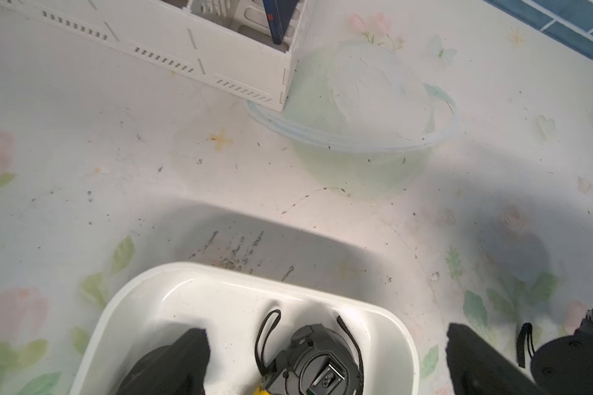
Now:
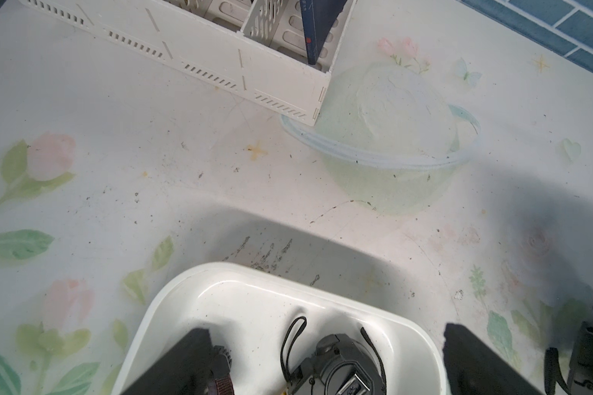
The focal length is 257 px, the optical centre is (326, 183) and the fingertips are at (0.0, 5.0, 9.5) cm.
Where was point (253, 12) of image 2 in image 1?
out of view
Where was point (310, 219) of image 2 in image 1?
[282, 210]
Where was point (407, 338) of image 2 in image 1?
[383, 325]
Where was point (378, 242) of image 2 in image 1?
[353, 229]
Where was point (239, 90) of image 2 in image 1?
[197, 74]
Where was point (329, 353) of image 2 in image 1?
[303, 345]
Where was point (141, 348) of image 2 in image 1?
[98, 355]
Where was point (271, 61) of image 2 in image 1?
[225, 40]
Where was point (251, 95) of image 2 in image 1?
[212, 79]
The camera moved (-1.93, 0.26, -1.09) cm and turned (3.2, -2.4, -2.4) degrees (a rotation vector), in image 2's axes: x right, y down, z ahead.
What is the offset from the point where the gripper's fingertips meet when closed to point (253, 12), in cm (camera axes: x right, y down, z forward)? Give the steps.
Match in image 1: out of view, so can't triangulate
Depth by eye ≈ 22.7 cm
Right of the camera ≈ -6.4 cm
Down from the camera ≈ -14.2 cm
From the fingertips = (right, down, depth) - fingertips = (-6.4, -14.2, 22.7) - (0.0, 5.0, 9.5) = (-6.4, -19.2, 13.2) cm
If I closed now, would that point be between the fingertips? no
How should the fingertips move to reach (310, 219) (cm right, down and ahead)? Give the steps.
Match in image 1: (282, 210)
Lens distortion: small
Corrected for the turn = (282, 210) rotated by (-3.2, 2.4, 2.4) degrees = (291, 223)
Disparity in x = 291 - 310 = -19 px
Pixels from centre = 291 - 326 = -35 px
Depth = (focal length * move right - pixels from centre * move ahead) / disparity = (257 * (-1.93) - (-35) * (-1.09)) / (-19) = (-496.01 - 38.15) / (-19) = -534.16 / (-19) = 28.1 cm
Right of the camera ≈ -1.7 cm
Down from the camera ≈ 3.7 cm
From the fingertips = (right, down, depth) - fingertips = (-1.7, 3.7, 28.1) - (0.0, 5.0, 9.5) = (-1.7, -1.3, 18.6) cm
If I closed now, would that point be between the fingertips? no
